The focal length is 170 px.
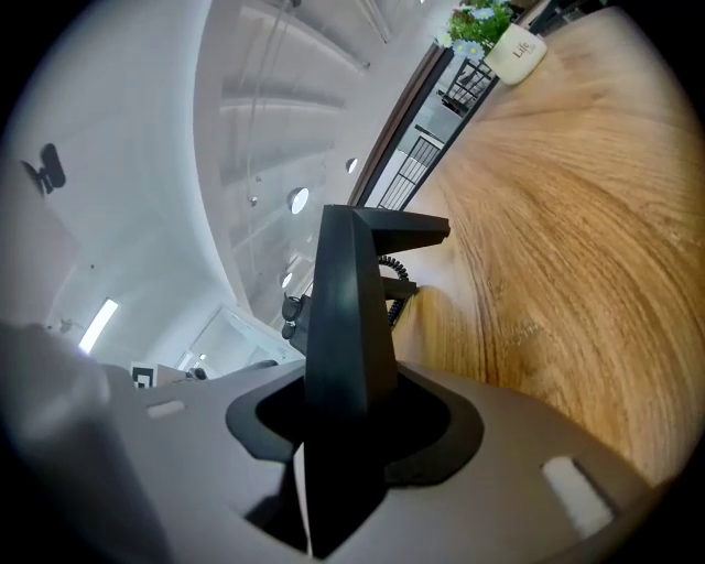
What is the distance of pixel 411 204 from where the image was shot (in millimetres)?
527

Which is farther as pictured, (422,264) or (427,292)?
(422,264)

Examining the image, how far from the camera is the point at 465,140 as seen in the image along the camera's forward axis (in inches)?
11.32

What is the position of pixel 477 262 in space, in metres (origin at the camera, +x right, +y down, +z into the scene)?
(0.106, -0.014, 0.123)

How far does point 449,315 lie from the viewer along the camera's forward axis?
12.6 cm

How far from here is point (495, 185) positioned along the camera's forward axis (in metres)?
0.135

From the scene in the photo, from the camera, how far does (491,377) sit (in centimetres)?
6.6

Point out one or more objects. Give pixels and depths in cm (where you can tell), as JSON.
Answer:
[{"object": "pot", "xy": [517, 56]}, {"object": "handset", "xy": [292, 308], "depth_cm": 139.9}]

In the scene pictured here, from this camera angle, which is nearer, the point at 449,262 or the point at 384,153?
the point at 449,262

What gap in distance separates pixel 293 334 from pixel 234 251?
56.80 inches

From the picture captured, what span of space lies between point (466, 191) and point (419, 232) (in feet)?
0.483

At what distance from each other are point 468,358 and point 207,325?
148.37 inches

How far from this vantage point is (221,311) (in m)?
2.655

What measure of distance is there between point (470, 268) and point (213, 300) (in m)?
3.678

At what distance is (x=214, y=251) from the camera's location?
5.366 ft

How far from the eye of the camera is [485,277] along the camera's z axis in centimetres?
10.8

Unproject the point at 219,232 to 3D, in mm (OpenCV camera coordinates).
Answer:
(-1476, -500, 1492)

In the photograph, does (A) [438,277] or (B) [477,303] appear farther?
(A) [438,277]
